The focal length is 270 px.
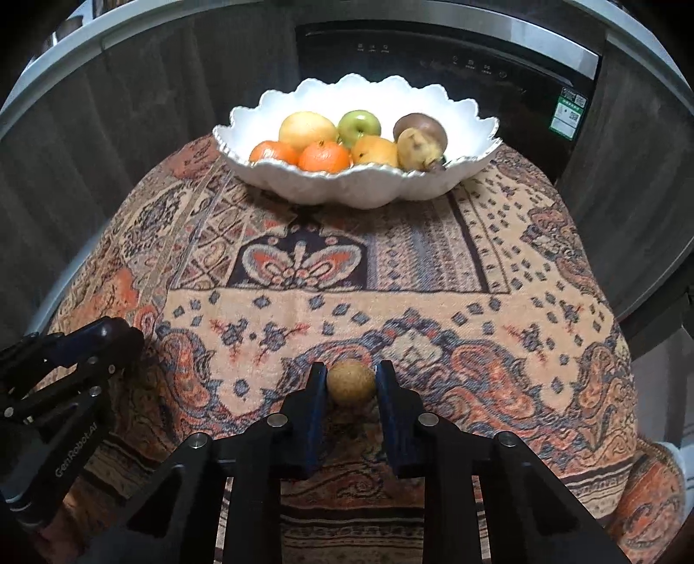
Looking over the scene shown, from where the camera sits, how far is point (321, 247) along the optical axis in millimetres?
199

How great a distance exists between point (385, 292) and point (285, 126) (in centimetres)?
19.4

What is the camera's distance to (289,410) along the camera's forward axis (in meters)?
0.082

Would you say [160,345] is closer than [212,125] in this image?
Yes

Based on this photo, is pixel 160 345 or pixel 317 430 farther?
pixel 160 345

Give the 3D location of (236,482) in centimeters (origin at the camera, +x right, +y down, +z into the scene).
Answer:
(-2.7, 4.3, 4.8)

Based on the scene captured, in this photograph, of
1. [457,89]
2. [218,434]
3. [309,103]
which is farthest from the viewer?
[457,89]

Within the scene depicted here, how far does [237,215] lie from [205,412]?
171 millimetres

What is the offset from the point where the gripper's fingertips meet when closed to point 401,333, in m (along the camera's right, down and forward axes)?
(0.030, -0.015, 0.030)

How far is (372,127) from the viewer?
235 millimetres

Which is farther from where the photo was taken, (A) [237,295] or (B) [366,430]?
(A) [237,295]

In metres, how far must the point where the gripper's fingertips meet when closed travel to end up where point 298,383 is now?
0.035

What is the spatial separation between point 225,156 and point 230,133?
74 mm

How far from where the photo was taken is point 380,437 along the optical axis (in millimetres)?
125

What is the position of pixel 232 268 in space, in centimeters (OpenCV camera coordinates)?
(-9.0, -2.3, 18.9)

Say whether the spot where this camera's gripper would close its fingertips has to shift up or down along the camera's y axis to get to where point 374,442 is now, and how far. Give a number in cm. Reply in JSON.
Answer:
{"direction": "down", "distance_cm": 3.8}

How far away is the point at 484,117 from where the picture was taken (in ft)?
1.125

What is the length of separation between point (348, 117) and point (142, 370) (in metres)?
0.296

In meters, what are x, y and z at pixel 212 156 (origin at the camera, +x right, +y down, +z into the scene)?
(-0.195, -0.200, 0.301)

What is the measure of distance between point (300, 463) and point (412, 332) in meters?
0.114

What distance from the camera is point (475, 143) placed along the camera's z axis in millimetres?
212

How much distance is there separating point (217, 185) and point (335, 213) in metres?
0.154

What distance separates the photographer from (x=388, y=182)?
0.505 feet

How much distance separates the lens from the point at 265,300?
6.88 inches

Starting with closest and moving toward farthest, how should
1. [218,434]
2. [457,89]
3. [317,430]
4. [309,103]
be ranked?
[317,430] < [218,434] < [309,103] < [457,89]

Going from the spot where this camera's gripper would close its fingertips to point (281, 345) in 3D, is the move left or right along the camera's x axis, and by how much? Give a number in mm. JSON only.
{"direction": "left", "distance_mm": 43}

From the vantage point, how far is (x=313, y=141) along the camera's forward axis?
0.734 feet
